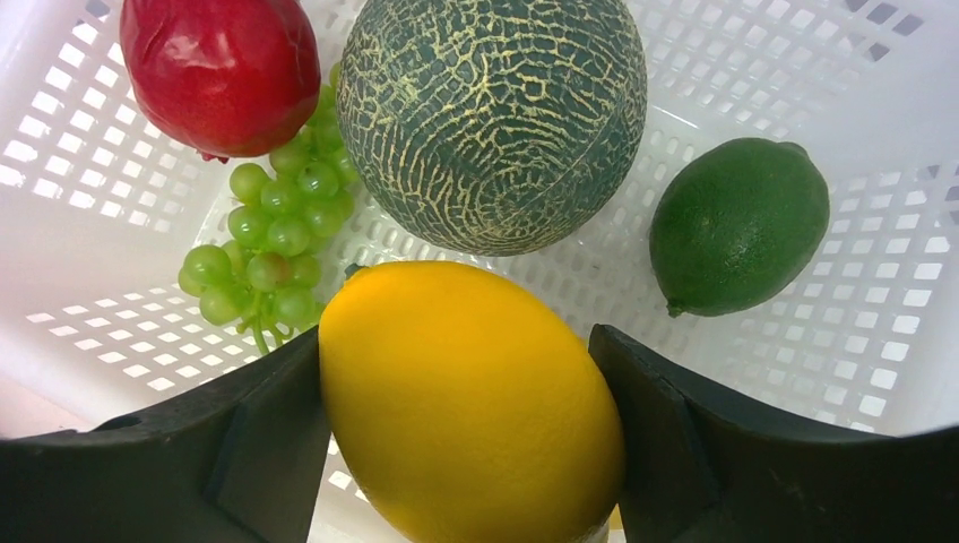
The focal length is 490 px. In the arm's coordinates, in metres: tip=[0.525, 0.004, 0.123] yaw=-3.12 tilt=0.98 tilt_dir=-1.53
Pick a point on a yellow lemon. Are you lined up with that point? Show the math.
Yellow lemon: at (469, 407)
Spot straight below the gripper: (465, 330)
Error right in the image: about 0.003 m
Error up in the image: about -0.014 m
Image right, in the arm's axes = (cos(yaw), sin(yaw)) = (cos(-3.12), sin(-3.12)) = (-1.000, -0.022)
Image up, in the arm's axes = (-sin(yaw), cos(yaw)) = (0.022, -1.000)
Move = error right * image right + error up * image up = 0.003 * (-1.000, -0.022) + (-0.014) * (0.022, -1.000) = (-0.003, 0.014) m
Goal = tip + move = (0.525, 0.004) + (-0.003, 0.014) = (0.522, 0.018) m
Length of the move = sqrt((-0.003)^2 + 0.014^2) = 0.014 m
Lined up (within 0.02 m)? 0.014 < 0.02, so yes
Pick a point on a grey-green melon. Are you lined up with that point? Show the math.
Grey-green melon: at (492, 119)
Spot straight below the gripper: (465, 330)
Error right in the image: about 0.008 m
Error up in the image: about 0.063 m
Image right, in the arm's axes = (cos(yaw), sin(yaw)) = (cos(-3.12), sin(-3.12)) = (-1.000, -0.022)
Image up, in the arm's axes = (-sin(yaw), cos(yaw)) = (0.022, -1.000)
Move = error right * image right + error up * image up = 0.008 * (-1.000, -0.022) + 0.063 * (0.022, -1.000) = (-0.007, -0.063) m
Goal = tip + move = (0.525, 0.004) + (-0.007, -0.063) = (0.518, -0.059) m
Length of the move = sqrt((-0.007)^2 + (-0.063)^2) = 0.063 m
Lined up (within 0.02 m)? 0.063 >= 0.02, so no
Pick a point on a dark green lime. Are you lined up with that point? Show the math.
Dark green lime: at (737, 224)
Spot straight below the gripper: (465, 330)
Error right in the image: about 0.106 m
Error up in the image: about 0.042 m
Image right, in the arm's axes = (cos(yaw), sin(yaw)) = (cos(-3.12), sin(-3.12)) = (-1.000, -0.022)
Image up, in the arm's axes = (-sin(yaw), cos(yaw)) = (0.022, -1.000)
Move = error right * image right + error up * image up = 0.106 * (-1.000, -0.022) + 0.042 * (0.022, -1.000) = (-0.105, -0.044) m
Goal = tip + move = (0.525, 0.004) + (-0.105, -0.044) = (0.420, -0.040) m
Length of the move = sqrt((-0.105)^2 + (-0.044)^2) = 0.114 m
Lined up (within 0.02 m)? 0.114 >= 0.02, so no
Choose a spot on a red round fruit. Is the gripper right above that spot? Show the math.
Red round fruit: at (221, 68)
Spot straight below the gripper: (465, 330)
Error right in the image: about -0.088 m
Error up in the image: about 0.093 m
Image right, in the arm's axes = (cos(yaw), sin(yaw)) = (cos(-3.12), sin(-3.12)) = (-1.000, -0.022)
Image up, in the arm's axes = (-sin(yaw), cos(yaw)) = (0.022, -1.000)
Move = error right * image right + error up * image up = -0.088 * (-1.000, -0.022) + 0.093 * (0.022, -1.000) = (0.090, -0.091) m
Goal = tip + move = (0.525, 0.004) + (0.090, -0.091) = (0.615, -0.087) m
Length of the move = sqrt(0.090^2 + (-0.091)^2) = 0.128 m
Lined up (within 0.02 m)? 0.128 >= 0.02, so no
